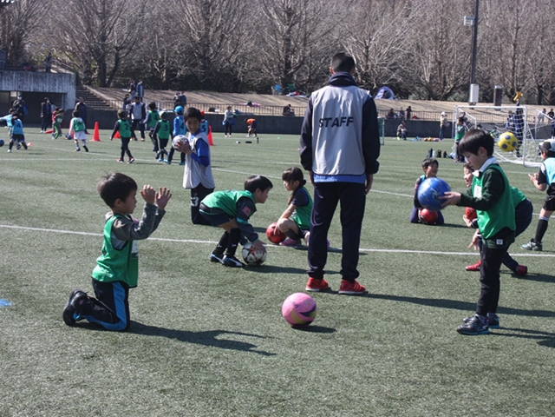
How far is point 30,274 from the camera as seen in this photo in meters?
7.15

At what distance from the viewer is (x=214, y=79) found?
245 ft

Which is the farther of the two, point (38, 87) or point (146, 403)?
point (38, 87)

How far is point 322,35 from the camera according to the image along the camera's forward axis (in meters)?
76.9

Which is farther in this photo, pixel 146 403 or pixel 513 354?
pixel 513 354

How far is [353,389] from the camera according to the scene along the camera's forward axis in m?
4.40

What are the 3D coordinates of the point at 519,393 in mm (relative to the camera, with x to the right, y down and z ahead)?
(1467, 1119, 4445)

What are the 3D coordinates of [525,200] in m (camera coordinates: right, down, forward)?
(2.82, -0.09, 8.34)

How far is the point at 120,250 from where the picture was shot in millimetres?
5547

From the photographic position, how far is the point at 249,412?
4016mm

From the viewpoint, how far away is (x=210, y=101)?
6400cm

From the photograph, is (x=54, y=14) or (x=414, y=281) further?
(x=54, y=14)

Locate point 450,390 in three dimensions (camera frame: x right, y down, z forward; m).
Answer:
(1.05, 1.10, 4.44)

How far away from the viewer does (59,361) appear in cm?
475

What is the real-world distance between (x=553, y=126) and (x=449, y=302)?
1486 inches

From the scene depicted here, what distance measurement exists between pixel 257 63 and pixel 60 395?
246 ft

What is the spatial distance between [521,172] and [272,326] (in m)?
20.5

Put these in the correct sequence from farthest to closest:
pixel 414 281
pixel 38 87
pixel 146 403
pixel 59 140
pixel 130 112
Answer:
pixel 38 87 → pixel 130 112 → pixel 59 140 → pixel 414 281 → pixel 146 403

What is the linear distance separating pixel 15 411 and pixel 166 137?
19.4 metres

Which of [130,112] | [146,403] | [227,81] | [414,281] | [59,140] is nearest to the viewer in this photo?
[146,403]

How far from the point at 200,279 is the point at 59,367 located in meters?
2.74

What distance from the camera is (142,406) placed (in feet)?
13.4

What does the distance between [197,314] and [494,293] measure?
7.87 feet
